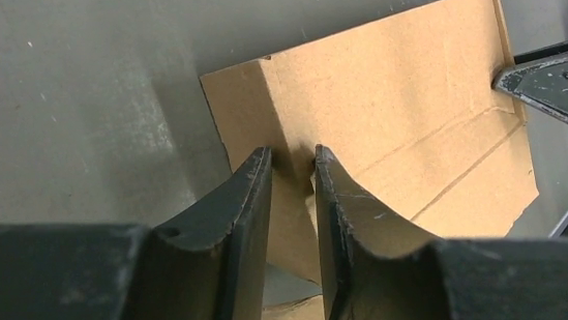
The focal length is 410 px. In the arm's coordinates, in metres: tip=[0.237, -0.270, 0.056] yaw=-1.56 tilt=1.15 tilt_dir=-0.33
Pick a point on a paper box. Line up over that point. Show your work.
Paper box: pixel (392, 91)
Spot straight below the gripper: (291, 157)
Gap right in the image: about 0.052 m
Gap up in the image: about 0.030 m
Image right, in the arm's axes = (cos(yaw), sin(yaw)) = (cos(-1.56), sin(-1.56)) = (0.011, -1.000)
Image up, in the arm's axes = (-sin(yaw), cos(yaw)) = (1.000, 0.011)
Move = gap right * image right + gap up * image up = 0.052 * (0.011, -1.000) + 0.030 * (1.000, 0.011) = (0.031, -0.052) m
Target = tip + move = (0.237, -0.270) + (0.031, -0.052) = (0.268, -0.322) m
Length of the move = sqrt(0.031^2 + (-0.052)^2) = 0.061 m
Already lined up (within 0.02 m)? 0.061 >= 0.02, so no
